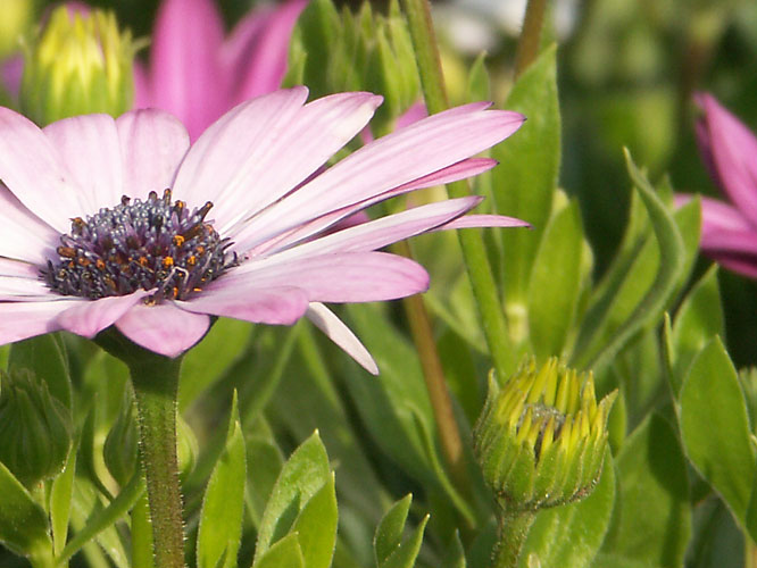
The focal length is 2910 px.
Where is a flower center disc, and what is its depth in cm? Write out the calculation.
Pixel: (141, 252)
Edges: (44, 269), (232, 243)
Span in the image = sqrt((232 - 44)^2 + (269 - 243)^2) = 190 px
Actual span ≈ 1.6 cm
Depth = focal length * actual span / span in the image = 2910 * 1.6 / 190 = 24.5 cm
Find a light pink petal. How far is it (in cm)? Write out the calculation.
Pixel: (385, 167)
Edges: (227, 234), (518, 114)
Span in the image = sqrt((518 - 227)^2 + (234 - 114)^2) = 315 px
Actual span ≈ 2.5 cm
Depth = focal length * actual span / span in the image = 2910 * 2.5 / 315 = 23.1 cm
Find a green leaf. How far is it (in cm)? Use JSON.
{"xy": [725, 442], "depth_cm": 27.1}
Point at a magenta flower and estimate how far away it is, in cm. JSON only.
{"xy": [151, 226], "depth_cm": 24.9}
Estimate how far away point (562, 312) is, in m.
0.288
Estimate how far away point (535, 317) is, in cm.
28.9
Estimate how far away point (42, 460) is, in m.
0.251
